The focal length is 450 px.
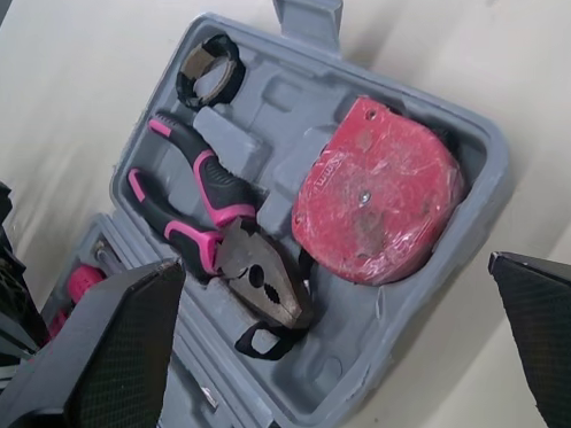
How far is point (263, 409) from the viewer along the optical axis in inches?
6.49

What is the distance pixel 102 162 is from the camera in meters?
0.338

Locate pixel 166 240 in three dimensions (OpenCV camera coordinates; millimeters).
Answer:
(-61, 14, 231)

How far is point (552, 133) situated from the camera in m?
0.138

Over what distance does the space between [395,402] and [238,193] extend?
0.343 ft

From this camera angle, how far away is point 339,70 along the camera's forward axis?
0.571 ft

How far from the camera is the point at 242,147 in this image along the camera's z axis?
0.679 feet

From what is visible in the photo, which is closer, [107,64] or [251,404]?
[251,404]

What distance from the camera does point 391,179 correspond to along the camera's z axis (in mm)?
146

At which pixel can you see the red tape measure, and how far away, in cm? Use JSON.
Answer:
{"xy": [377, 192], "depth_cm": 14.9}

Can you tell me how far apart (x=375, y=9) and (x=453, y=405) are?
159 millimetres

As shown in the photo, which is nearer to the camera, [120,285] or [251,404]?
[120,285]

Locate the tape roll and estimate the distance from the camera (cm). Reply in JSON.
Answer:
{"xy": [210, 64], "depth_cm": 25.1}

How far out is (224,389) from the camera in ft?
0.584

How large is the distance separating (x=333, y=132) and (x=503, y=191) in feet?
0.218

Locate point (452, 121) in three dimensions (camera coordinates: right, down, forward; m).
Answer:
(0.051, -0.029, 0.140)

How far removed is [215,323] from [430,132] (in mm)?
115

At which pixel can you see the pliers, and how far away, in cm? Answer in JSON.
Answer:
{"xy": [222, 226], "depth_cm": 20.0}

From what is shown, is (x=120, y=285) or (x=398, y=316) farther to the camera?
(x=398, y=316)

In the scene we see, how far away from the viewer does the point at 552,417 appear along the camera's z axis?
78 millimetres
